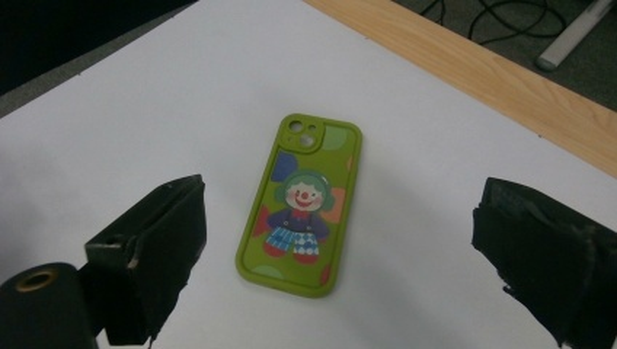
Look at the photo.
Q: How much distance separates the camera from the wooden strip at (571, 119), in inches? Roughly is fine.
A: Close to 13 in.
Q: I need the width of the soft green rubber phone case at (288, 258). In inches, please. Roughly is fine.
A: Approximately 3 in.
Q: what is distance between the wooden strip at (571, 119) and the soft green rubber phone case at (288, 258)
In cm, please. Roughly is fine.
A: Approximately 32 cm.
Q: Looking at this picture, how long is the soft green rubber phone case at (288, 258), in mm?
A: 148 mm, roughly.
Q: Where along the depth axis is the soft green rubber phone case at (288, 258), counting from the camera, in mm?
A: It's roughly 232 mm from the lens.
